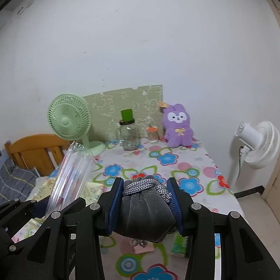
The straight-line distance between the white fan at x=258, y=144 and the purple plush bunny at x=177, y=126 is 467 millimetres.
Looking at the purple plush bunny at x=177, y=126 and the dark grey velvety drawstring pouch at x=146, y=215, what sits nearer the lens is the dark grey velvety drawstring pouch.
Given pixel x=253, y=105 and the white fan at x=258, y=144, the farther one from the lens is pixel x=253, y=105.
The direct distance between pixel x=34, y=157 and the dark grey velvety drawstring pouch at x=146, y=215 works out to 1144 millimetres.
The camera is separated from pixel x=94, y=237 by 49 millimetres.
